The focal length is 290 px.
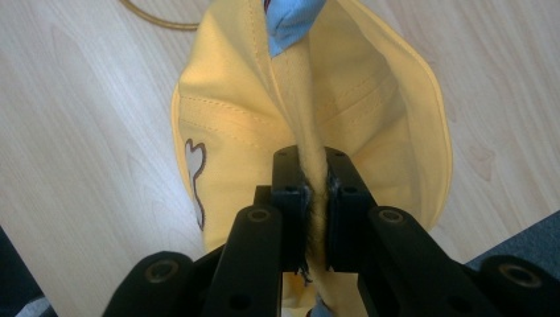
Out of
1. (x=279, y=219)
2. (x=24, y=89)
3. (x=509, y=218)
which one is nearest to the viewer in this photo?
(x=279, y=219)

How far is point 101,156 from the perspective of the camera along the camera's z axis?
0.255 metres

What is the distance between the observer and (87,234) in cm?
25.8

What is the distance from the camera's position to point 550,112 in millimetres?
279

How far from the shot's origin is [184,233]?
0.263m

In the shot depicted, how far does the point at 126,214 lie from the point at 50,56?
0.502 feet

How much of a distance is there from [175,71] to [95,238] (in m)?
0.167

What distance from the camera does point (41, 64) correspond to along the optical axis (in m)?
0.248

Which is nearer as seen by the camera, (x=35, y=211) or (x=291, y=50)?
(x=291, y=50)

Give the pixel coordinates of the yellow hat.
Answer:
(218,132)

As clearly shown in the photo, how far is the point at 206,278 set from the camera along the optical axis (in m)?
0.066

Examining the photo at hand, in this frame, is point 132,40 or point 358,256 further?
point 132,40

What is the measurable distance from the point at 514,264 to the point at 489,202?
0.895 ft

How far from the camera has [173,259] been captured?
61 millimetres

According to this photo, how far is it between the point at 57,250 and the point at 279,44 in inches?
11.35

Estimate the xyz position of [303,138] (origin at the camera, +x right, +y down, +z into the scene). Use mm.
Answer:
(8, -6, 93)

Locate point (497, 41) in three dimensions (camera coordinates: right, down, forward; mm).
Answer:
(208, -112, 273)

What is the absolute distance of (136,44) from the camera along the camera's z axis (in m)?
0.253
